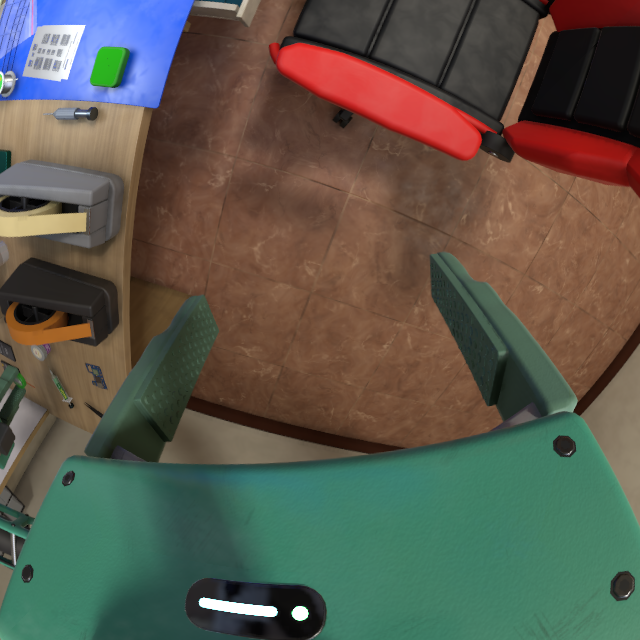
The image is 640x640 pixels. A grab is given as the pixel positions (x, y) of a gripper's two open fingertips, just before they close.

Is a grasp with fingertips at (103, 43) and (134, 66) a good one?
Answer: Yes

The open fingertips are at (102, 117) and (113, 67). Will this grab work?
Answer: No

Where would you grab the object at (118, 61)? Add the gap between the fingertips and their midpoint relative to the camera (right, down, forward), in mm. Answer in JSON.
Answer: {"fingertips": [[105, 91], [116, 42]], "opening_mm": 68, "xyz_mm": [-264, -318, 253]}

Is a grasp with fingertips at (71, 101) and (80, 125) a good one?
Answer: Yes

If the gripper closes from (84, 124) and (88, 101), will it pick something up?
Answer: Yes

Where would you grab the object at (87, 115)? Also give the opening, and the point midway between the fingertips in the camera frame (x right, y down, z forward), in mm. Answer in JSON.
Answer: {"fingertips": [[74, 126], [77, 100]], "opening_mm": 38, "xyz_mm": [-328, -278, 281]}

